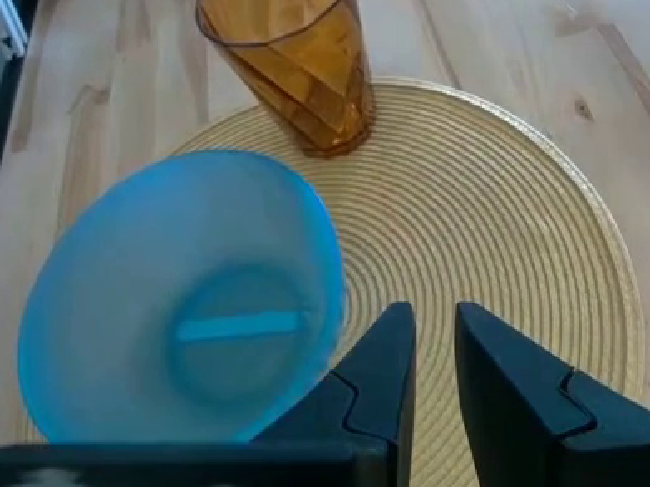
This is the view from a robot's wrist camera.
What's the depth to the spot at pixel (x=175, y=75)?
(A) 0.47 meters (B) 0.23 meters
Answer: A
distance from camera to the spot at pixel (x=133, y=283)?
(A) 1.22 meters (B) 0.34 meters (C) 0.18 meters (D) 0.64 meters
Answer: B
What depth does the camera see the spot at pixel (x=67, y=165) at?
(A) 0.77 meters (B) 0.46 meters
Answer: B
